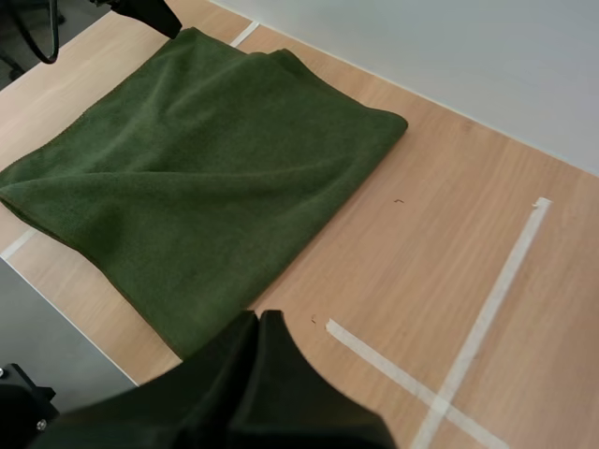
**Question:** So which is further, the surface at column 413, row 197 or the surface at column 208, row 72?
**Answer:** the surface at column 208, row 72

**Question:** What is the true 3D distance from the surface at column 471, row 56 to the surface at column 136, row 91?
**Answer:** about 41.3 cm

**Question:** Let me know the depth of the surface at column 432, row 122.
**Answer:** about 43.5 cm

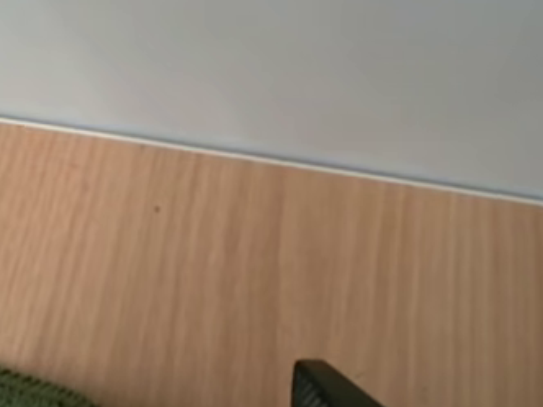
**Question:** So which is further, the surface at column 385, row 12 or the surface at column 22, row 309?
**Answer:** the surface at column 22, row 309

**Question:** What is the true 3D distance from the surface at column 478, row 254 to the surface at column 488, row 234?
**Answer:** about 0.6 cm

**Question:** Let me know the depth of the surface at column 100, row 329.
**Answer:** about 15.5 cm

